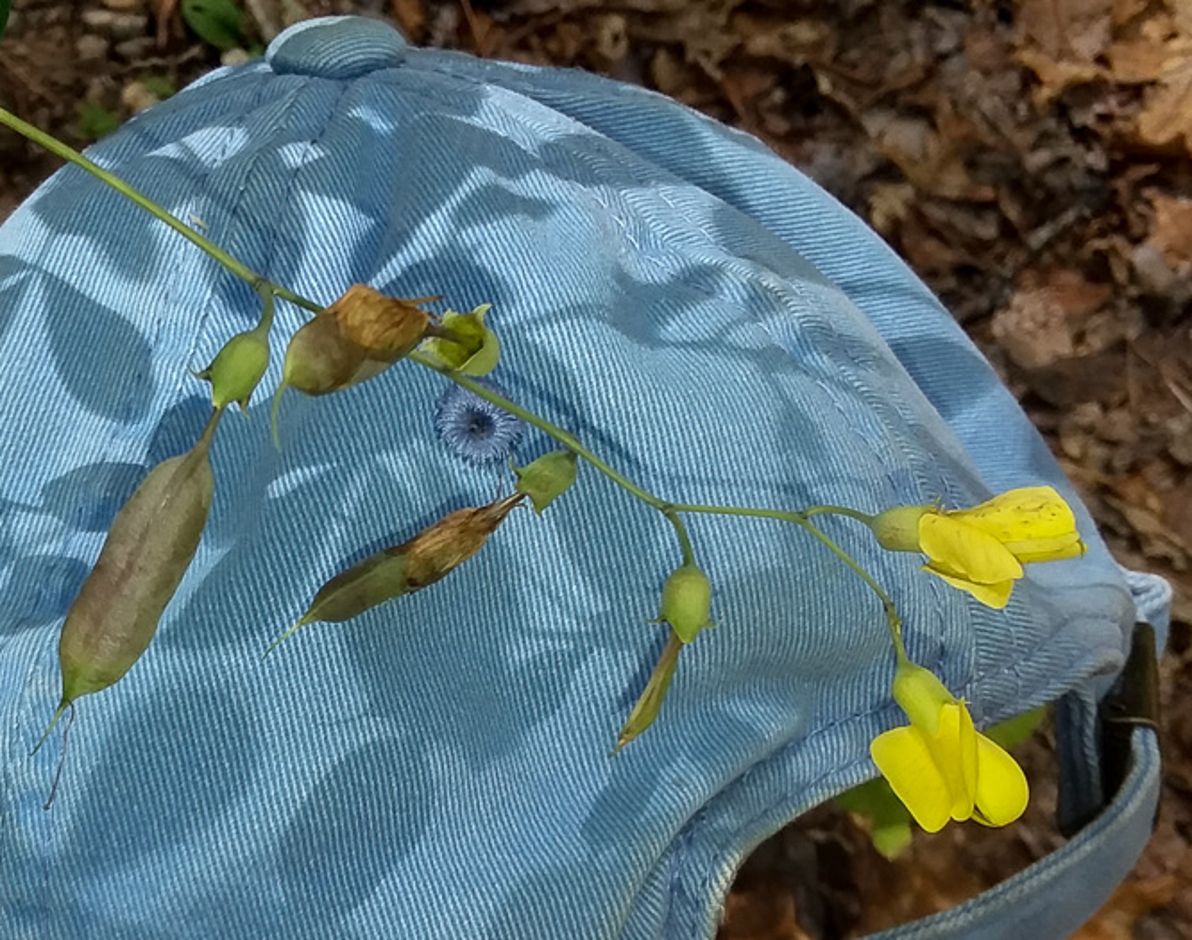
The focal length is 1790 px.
> Which one's further back, the green seed pod at column 135, row 573 or the surface at column 1008, row 650?
the surface at column 1008, row 650
> Camera-to-yellow flower at column 985, row 539 range, in cm? No need to be exact.
18 centimetres
> Estimate the camera's range to the surface at column 124, row 235. Use cm. No need to be exact.
23 centimetres
> how far apart the yellow flower at column 985, row 539 and the green seed pod at column 135, row 573
Use cm. No need to be exact.
8 centimetres
> Tell me the distance from the viewpoint to the surface at column 788, row 597. Use cm. No need to be exact.
21 centimetres
